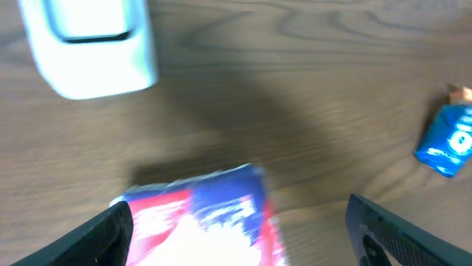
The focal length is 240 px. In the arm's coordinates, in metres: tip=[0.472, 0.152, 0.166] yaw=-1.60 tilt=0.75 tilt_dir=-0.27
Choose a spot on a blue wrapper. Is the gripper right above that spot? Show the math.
Blue wrapper: pixel (443, 151)
Going straight down, the gripper lands at: (199, 210)
Gap right in the image ~ 0.315 m
Gap up in the image ~ 0.075 m
Image right, in the arm's axes = (cos(yaw), sin(yaw)) = (cos(-1.60), sin(-1.60)) = (-0.029, -1.000)
Image up, in the arm's axes = (-sin(yaw), cos(yaw)) = (1.000, -0.029)
Move = gap right * image right + gap up * image up = 0.315 * (-0.029, -1.000) + 0.075 * (1.000, -0.029) = (0.066, -0.317) m
Goal = tip + move = (0.472, 0.152) + (0.066, -0.317) = (0.538, -0.165) m
Distance to move = sqrt(0.066**2 + (-0.317)**2) = 0.324 m
Lined up (within 0.02 m)? 0.324 >= 0.02, so no
